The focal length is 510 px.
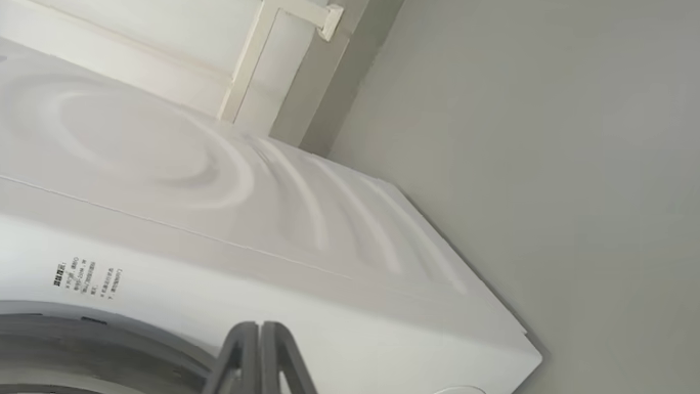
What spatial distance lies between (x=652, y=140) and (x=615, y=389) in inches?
10.08

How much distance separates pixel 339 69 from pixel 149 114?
61.1 cm

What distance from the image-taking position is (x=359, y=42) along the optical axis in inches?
47.40

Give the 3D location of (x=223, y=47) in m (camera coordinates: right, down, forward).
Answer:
(-0.326, -0.377, 1.319)

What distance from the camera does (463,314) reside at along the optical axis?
562 millimetres

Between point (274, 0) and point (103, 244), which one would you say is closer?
point (103, 244)

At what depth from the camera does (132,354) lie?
1.171 feet

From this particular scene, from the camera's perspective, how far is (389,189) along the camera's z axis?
0.952m

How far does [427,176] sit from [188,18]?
0.751 metres

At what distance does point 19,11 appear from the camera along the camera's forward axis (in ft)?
3.748

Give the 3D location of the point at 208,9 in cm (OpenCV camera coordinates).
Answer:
(-35.1, -45.4, 127.4)

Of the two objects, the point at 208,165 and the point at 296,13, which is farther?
the point at 296,13

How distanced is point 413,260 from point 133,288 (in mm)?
377

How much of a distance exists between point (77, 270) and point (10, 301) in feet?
0.198

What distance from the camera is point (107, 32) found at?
3.997ft

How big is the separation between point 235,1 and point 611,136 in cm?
95.1

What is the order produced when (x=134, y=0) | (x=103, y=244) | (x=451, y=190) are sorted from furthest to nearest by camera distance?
1. (x=134, y=0)
2. (x=451, y=190)
3. (x=103, y=244)

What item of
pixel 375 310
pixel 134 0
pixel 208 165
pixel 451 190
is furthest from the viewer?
pixel 134 0

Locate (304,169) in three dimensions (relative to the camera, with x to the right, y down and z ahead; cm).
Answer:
(-7.5, -4.4, 81.0)

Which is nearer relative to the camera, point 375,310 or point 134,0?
point 375,310

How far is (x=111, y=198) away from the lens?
0.412 m

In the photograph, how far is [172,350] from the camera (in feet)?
1.248

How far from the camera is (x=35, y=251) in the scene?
335 mm
